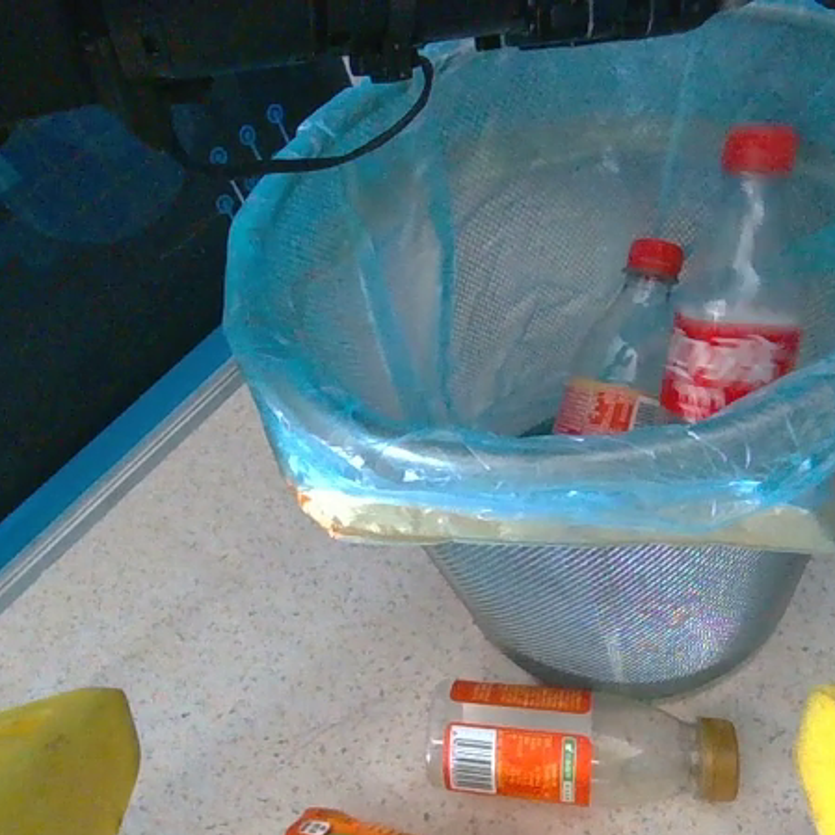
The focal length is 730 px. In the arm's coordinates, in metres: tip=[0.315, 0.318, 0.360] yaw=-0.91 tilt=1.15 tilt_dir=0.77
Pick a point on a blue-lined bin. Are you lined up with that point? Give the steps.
Blue-lined bin: at (636, 614)
Where the gripper would land if lowered straight down: below the picture
Offset right in the picture ≈ 0.030 m
Offset up in the picture ≈ 0.105 m
Picture right, in the arm's axes = (cos(yaw), sin(yaw)) = (cos(-0.91), sin(-0.91)) = (0.614, -0.790)
Picture up, in the arm's axes = (-sin(yaw), cos(yaw)) = (0.790, 0.614)
Move = offset right × picture right + offset up × picture up = 0.030 × (0.614, -0.790) + 0.105 × (0.790, 0.614) = (0.101, 0.041) m
Goal = tip + move = (0.315, 0.318) + (0.101, 0.041) = (0.416, 0.359) m
Distance to move = √(0.101² + 0.041²) = 0.109 m
Lined up (within 0.02 m)? 0.109 ≥ 0.02, so no
